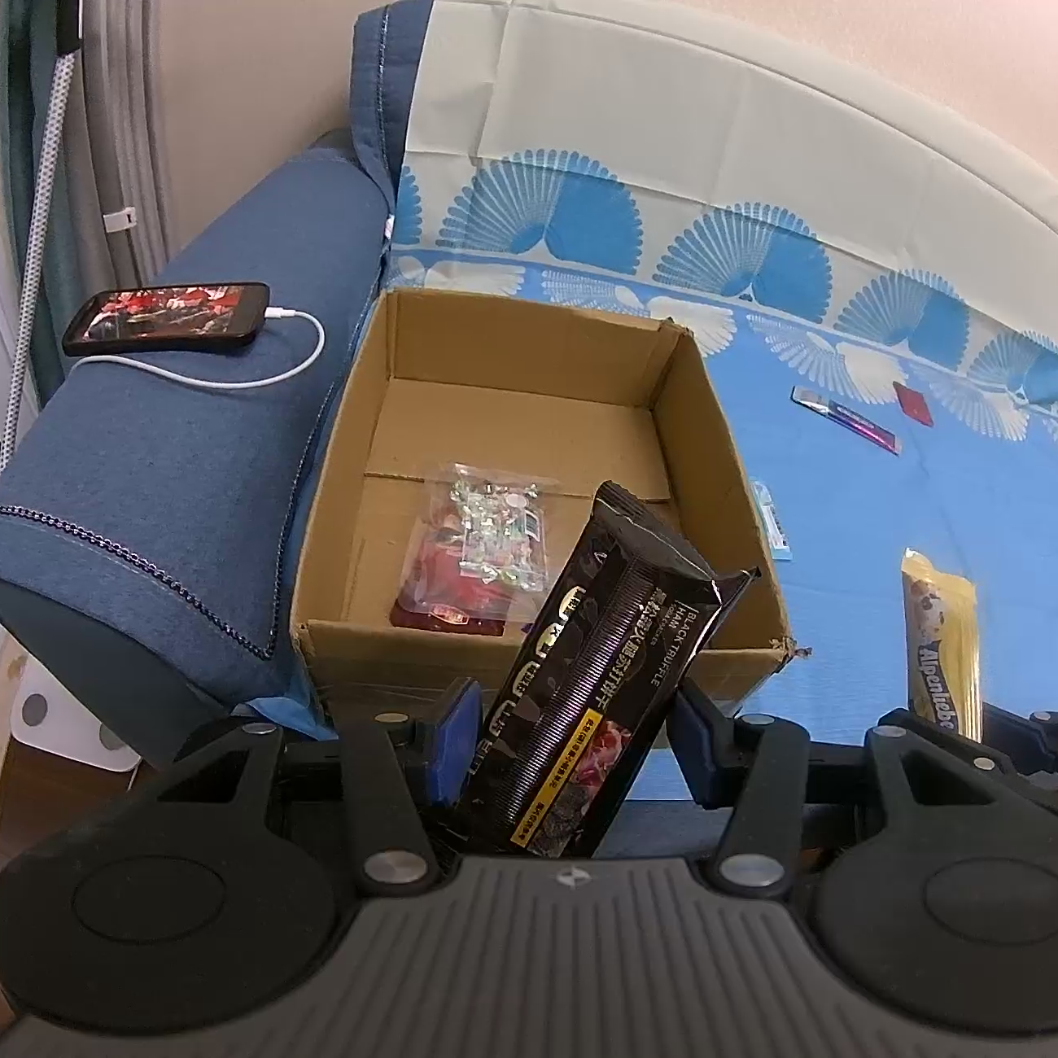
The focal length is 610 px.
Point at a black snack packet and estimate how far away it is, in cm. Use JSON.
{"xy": [602, 649], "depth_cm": 14.7}
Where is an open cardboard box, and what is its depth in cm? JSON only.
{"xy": [723, 456], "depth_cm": 44.8}
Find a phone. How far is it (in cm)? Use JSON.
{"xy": [167, 316], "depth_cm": 33.7}
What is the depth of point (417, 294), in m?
0.486
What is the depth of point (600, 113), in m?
0.619
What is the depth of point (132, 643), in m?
0.246
